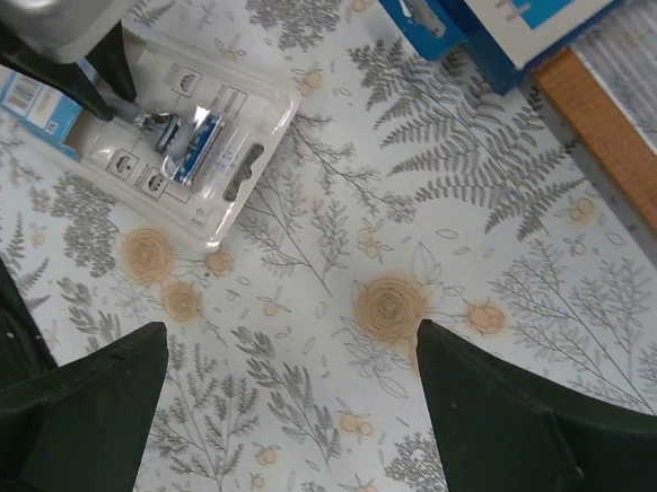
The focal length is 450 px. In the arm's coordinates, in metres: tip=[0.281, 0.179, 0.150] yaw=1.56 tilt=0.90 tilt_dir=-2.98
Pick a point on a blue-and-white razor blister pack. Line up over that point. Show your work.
Blue-and-white razor blister pack: pixel (184, 155)
Where the gripper would land: (341, 307)
Gap right in the picture ≈ -0.084 m
Gap up in the picture ≈ 0.089 m
Picture right, in the arm's axes = (cos(yaw), sin(yaw)) = (cos(1.56), sin(1.56)) = (0.011, 1.000)
Picture up, in the arm's axes = (-sin(yaw), cos(yaw)) = (-1.000, 0.011)
Move = gap right × picture right + gap up × picture up = -0.084 × (0.011, 1.000) + 0.089 × (-1.000, 0.011) = (-0.090, -0.083) m
Target = tip + move = (0.281, 0.179) + (-0.090, -0.083) = (0.191, 0.096) m
Length of the move = √((-0.090)² + (-0.083)²) = 0.122 m
Lined up before the move (within 0.02 m)? 0.122 ≥ 0.02, so no
